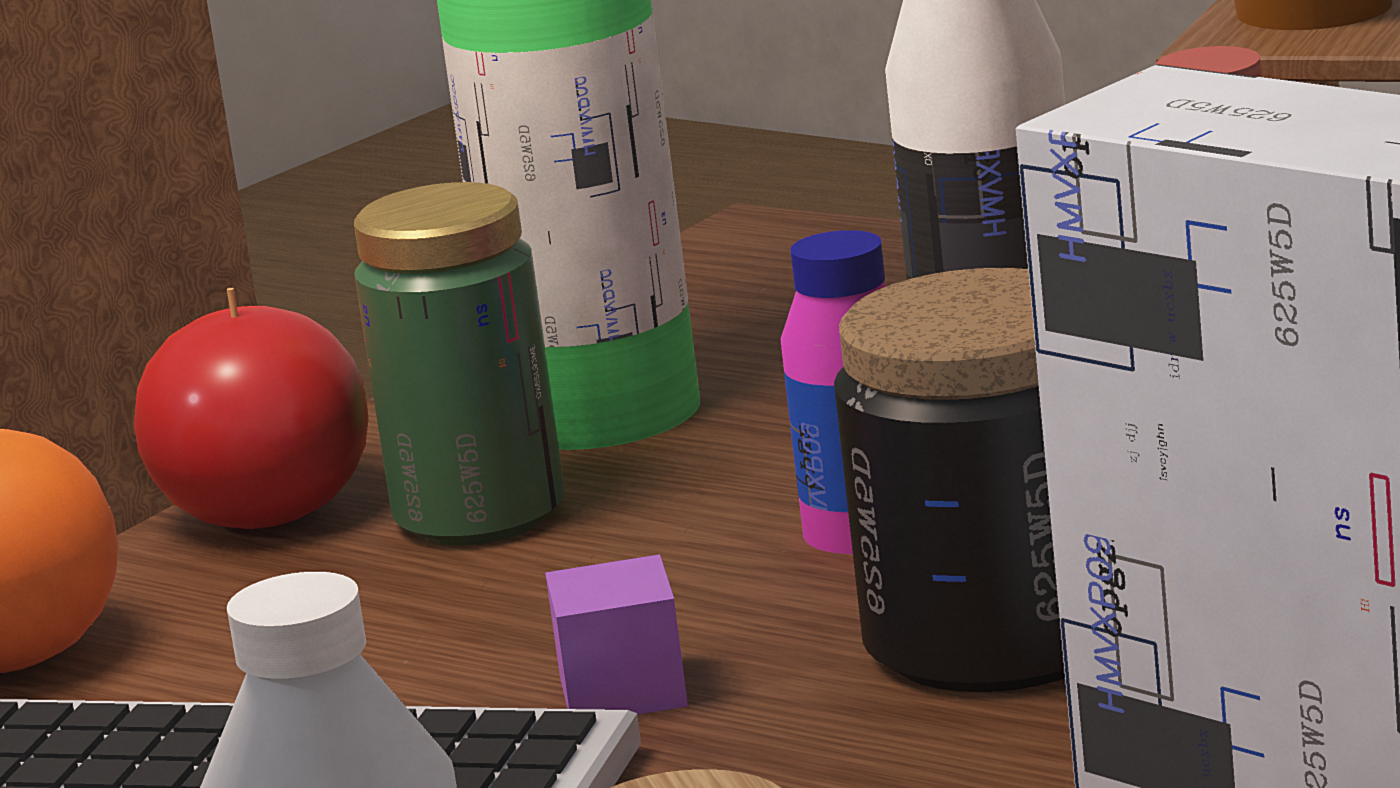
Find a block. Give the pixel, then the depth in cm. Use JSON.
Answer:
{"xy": [617, 636], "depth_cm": 114.9}

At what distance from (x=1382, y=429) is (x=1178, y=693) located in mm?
115

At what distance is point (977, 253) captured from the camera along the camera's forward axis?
128.4cm

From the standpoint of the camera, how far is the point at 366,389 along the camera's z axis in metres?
3.993

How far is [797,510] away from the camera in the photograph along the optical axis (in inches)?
51.10

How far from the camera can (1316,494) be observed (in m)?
0.974

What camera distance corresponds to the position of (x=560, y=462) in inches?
51.91

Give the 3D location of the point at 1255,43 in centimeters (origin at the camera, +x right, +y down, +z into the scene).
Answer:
(17.1, -10.8, 116.7)

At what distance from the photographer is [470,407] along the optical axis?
1280mm

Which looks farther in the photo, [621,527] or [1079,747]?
[621,527]

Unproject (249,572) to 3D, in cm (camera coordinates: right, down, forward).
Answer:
(-15.5, 6.1, 130.3)

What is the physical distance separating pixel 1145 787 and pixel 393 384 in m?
0.344

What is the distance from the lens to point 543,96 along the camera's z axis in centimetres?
133.1

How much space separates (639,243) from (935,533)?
27.0 cm

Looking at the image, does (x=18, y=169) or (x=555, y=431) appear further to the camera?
(x=18, y=169)

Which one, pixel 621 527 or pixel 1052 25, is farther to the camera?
pixel 1052 25

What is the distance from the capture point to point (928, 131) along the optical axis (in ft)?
4.184

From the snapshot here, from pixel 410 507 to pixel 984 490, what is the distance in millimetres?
261
